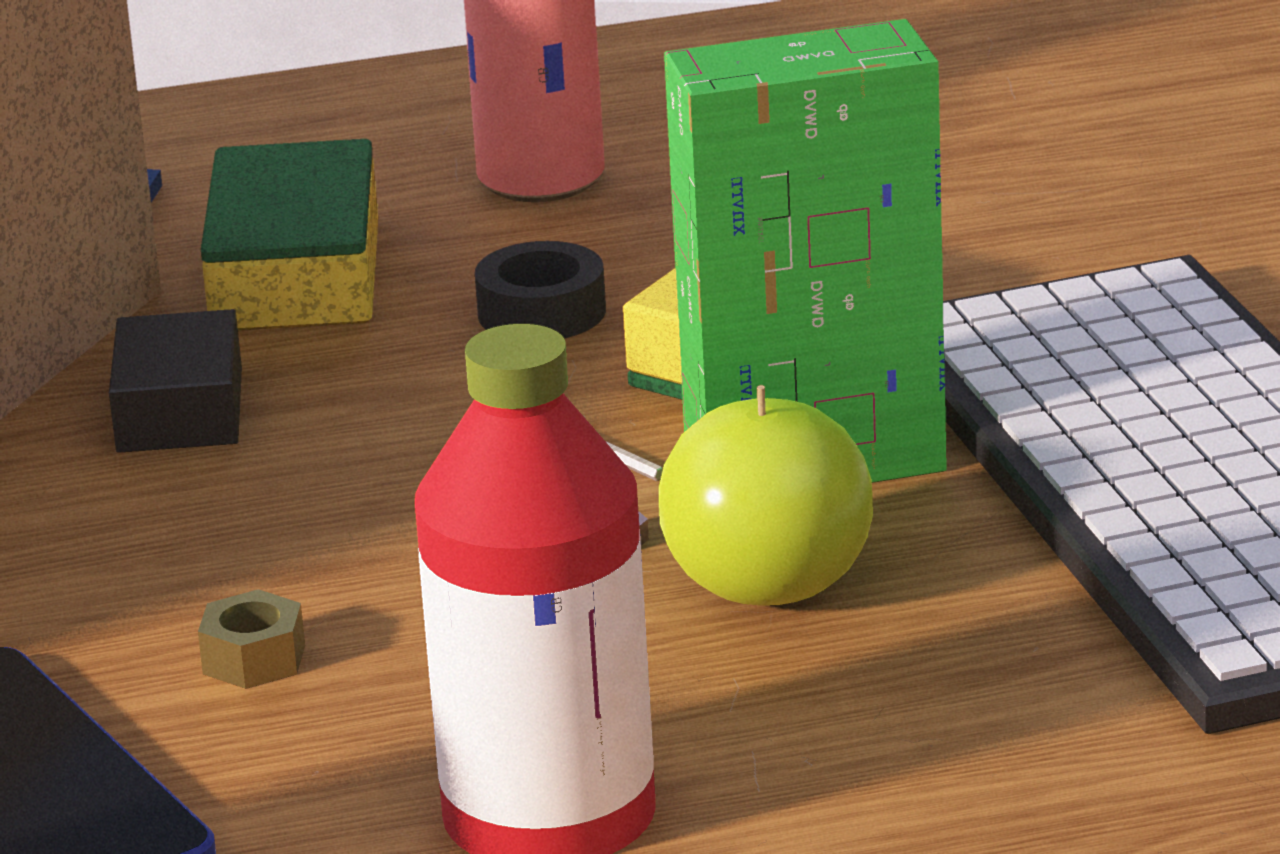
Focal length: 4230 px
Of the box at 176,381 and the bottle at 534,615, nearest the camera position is the bottle.
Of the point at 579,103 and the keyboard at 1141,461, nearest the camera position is the keyboard at 1141,461.
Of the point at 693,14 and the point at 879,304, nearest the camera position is the point at 879,304.
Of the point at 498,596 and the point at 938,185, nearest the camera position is the point at 498,596.
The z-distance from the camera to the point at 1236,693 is 135 cm.
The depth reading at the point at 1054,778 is 134 cm.
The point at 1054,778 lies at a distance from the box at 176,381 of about 39 cm.
